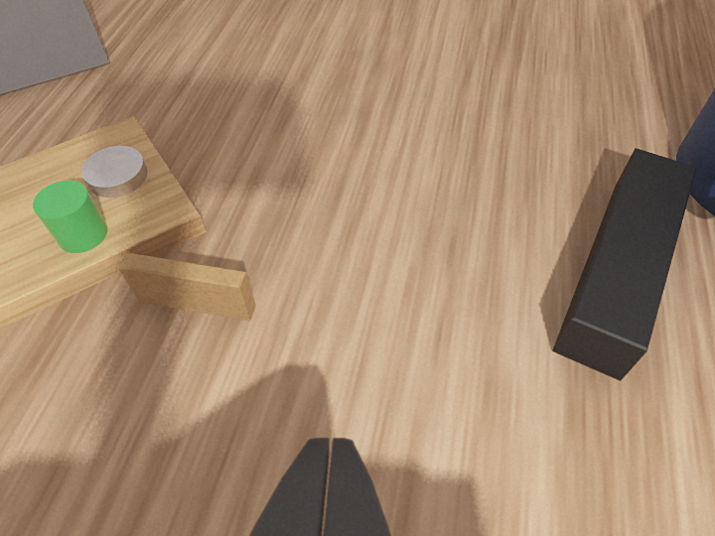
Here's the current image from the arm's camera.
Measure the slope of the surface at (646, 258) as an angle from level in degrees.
0°
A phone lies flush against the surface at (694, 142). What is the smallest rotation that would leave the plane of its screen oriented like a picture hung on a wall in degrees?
0°
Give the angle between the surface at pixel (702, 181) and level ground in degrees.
90°
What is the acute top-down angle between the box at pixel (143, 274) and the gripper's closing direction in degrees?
10°
